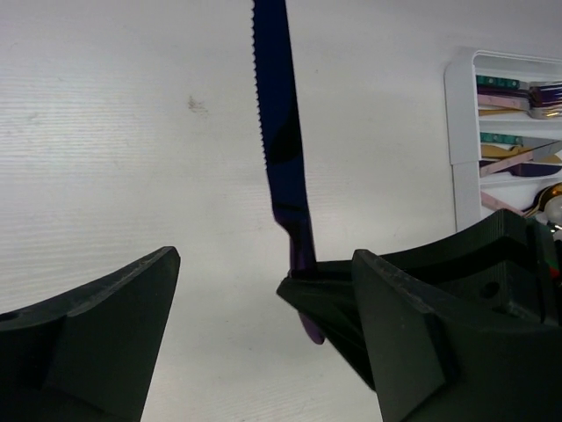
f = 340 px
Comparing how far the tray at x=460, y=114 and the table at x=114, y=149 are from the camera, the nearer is the table.
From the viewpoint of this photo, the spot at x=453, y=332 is 0.07 metres away.
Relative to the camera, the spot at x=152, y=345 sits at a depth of 0.12 metres.
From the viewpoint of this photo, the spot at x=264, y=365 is 0.35 metres away.
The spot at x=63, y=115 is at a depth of 0.28 metres.
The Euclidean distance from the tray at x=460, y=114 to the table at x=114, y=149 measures 0.40 metres.
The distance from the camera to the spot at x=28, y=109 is 0.27 metres.
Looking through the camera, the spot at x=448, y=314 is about 0.08 metres away.
